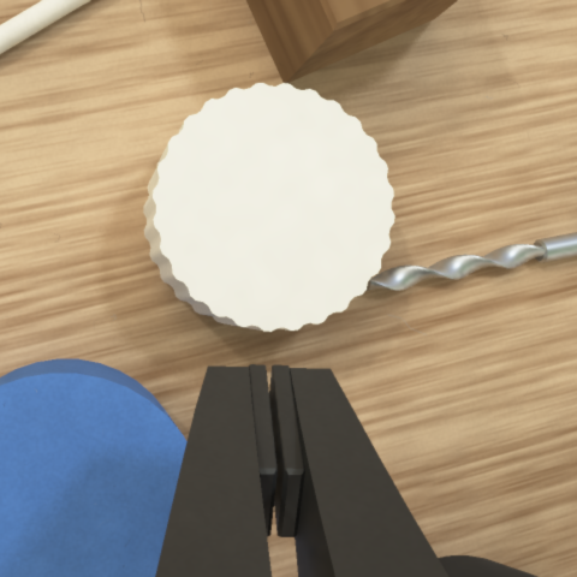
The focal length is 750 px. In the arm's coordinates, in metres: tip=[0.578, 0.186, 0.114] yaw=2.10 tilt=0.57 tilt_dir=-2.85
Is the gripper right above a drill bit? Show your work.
Drill bit: pixel (528, 251)
Where the gripper would land: (198, 359)
Gap right in the image ~ 0.079 m
Gap up in the image ~ 0.027 m
Image right, in the arm's axes = (cos(yaw), sin(yaw)) = (cos(2.10), sin(2.10)) = (-0.505, 0.863)
Image up, in the arm's axes = (-sin(yaw), cos(yaw)) = (-0.863, -0.505)
Move = gap right * image right + gap up * image up = 0.079 * (-0.505, 0.863) + 0.027 * (-0.863, -0.505) = (-0.063, 0.055) m
Goal = tip + move = (0.578, 0.186) + (-0.063, 0.055) = (0.515, 0.241) m
Distance to move = sqrt((-0.063)**2 + 0.055**2) = 0.084 m
Lined up (within 0.02 m)? 0.084 >= 0.02, so no
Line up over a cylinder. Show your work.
Cylinder: pixel (46, 479)
Where the gripper would land: (198, 359)
Gap right in the image ~ -0.032 m
Gap up in the image ~ -0.019 m
Image right, in the arm's axes = (cos(yaw), sin(yaw)) = (cos(2.10), sin(2.10)) = (-0.505, 0.863)
Image up, in the arm's axes = (-sin(yaw), cos(yaw)) = (-0.863, -0.505)
Move = gap right * image right + gap up * image up = -0.032 * (-0.505, 0.863) + (-0.019) * (-0.863, -0.505) = (0.033, -0.018) m
Goal = tip + move = (0.578, 0.186) + (0.033, -0.018) = (0.611, 0.168) m
Distance to move = sqrt(0.033**2 + (-0.018)**2) = 0.038 m
Lined up to begin with (within 0.02 m)? 0.038 >= 0.02, so no
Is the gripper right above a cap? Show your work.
Cap: pixel (269, 208)
Where the gripper would land: (198, 359)
Gap right in the image ~ 0.011 m
Gap up in the image ~ 0.032 m
Image right, in the arm's axes = (cos(yaw), sin(yaw)) = (cos(2.10), sin(2.10)) = (-0.505, 0.863)
Image up, in the arm's axes = (-sin(yaw), cos(yaw)) = (-0.863, -0.505)
Move = gap right * image right + gap up * image up = 0.011 * (-0.505, 0.863) + 0.032 * (-0.863, -0.505) = (-0.033, -0.007) m
Goal = tip + move = (0.578, 0.186) + (-0.033, -0.007) = (0.545, 0.179) m
Distance to move = sqrt((-0.033)**2 + (-0.007)**2) = 0.034 m
Lined up (within 0.02 m)? 0.034 >= 0.02, so no
